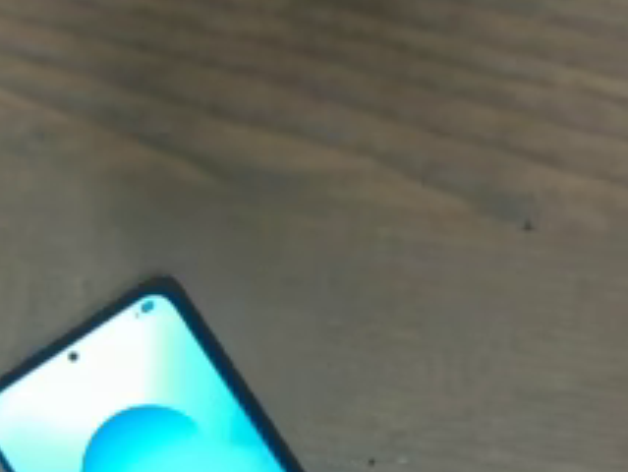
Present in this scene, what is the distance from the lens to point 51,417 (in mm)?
290

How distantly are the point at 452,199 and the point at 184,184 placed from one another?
88 mm

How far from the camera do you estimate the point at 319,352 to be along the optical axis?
1.033 ft

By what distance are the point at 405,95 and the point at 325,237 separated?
55mm

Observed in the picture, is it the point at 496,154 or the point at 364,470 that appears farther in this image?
the point at 496,154

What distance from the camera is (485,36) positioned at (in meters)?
0.340

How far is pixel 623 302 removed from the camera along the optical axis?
0.333 metres

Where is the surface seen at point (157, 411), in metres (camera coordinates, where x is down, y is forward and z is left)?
(0.055, 0.295, 0.049)

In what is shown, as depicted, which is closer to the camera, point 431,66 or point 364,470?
point 364,470

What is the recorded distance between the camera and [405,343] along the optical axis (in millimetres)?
320

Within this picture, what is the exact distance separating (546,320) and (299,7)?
0.432 ft

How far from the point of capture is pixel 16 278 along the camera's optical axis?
0.303 m

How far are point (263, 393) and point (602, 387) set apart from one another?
0.359 ft

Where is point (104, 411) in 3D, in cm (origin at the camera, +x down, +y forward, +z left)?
(5.5, 29.3, 6.6)

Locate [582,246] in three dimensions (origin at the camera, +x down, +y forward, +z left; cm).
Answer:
(0.4, 33.4, -8.6)

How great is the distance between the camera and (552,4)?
34.5 centimetres

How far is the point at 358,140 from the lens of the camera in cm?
32.8

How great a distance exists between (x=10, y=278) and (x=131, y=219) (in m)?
0.044

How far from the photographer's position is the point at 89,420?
0.958 ft

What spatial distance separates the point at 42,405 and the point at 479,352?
14.2cm
